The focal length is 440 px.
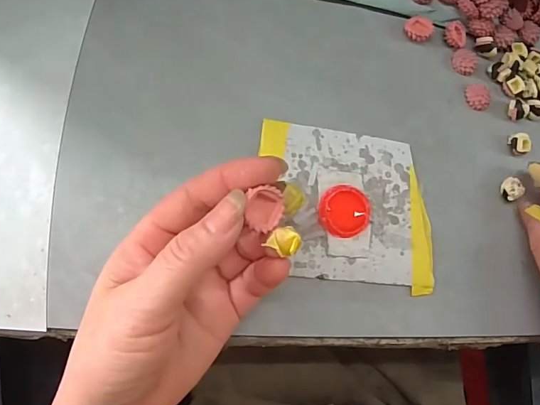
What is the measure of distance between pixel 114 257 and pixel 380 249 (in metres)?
0.15

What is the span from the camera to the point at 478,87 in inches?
10.98

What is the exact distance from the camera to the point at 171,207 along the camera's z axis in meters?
0.20

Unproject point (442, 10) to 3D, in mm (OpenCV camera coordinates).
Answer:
(119, -148, 283)

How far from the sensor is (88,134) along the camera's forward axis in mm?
245

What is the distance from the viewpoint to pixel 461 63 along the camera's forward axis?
281 millimetres

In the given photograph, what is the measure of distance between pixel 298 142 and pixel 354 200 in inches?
1.86

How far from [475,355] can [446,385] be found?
0.24 metres

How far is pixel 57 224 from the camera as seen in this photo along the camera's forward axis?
23.3cm

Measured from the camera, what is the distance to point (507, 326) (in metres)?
0.26

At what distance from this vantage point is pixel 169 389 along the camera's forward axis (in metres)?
0.20

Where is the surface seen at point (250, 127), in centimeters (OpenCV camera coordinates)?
(-1.2, -4.5, 25.7)

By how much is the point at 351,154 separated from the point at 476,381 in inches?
19.93

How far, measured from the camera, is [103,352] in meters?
0.17

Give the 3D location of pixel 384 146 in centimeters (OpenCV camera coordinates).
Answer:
(7.0, -3.6, 26.4)

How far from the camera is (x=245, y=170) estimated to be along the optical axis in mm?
185
